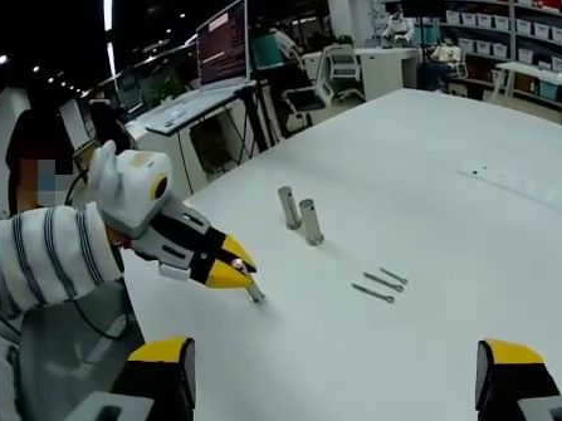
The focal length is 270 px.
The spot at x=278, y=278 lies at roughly 335 millimetres from the camera.
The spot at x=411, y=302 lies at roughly 251 millimetres from the camera.
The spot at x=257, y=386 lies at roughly 223 millimetres from the camera.
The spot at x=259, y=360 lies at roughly 248 millimetres from the camera.
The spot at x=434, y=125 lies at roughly 609 millimetres from the camera.
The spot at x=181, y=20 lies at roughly 4361 millimetres from the camera.
